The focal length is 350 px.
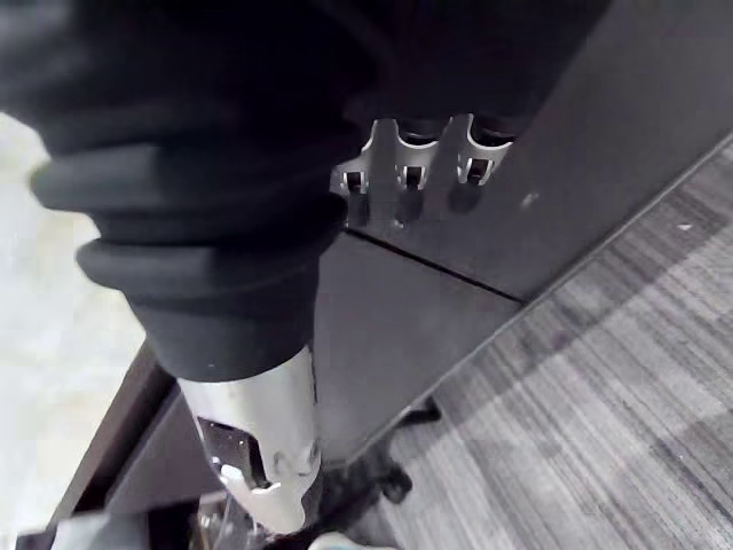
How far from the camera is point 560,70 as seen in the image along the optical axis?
2.62 inches

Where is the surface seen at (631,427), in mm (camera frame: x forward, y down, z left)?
(522, 213, -416)

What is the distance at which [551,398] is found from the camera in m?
0.608

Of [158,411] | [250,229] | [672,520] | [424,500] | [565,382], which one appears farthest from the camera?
[424,500]

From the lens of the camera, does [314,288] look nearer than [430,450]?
Yes

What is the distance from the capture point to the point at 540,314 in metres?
0.653

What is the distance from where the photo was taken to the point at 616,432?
1.753 feet

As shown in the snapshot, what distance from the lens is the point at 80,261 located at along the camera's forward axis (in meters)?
0.051

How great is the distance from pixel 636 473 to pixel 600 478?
0.162ft

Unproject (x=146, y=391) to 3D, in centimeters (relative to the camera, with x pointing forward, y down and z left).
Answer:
(22.1, 6.6, 13.6)

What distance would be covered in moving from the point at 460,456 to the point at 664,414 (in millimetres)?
350

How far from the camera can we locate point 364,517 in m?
0.844

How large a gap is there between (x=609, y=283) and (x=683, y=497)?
1.055 ft

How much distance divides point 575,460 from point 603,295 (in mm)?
278

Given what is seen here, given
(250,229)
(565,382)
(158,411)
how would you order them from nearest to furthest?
(250,229) → (158,411) → (565,382)

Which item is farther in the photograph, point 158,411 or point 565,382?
point 565,382

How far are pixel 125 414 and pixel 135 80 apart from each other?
253 mm

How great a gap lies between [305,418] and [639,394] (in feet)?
2.118

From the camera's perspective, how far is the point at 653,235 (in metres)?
0.558

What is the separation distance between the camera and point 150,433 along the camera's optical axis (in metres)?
0.247

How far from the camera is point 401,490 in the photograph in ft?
2.574

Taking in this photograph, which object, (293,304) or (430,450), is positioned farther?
(430,450)

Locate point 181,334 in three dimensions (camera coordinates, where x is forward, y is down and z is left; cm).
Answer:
(5.6, 0.7, 2.9)
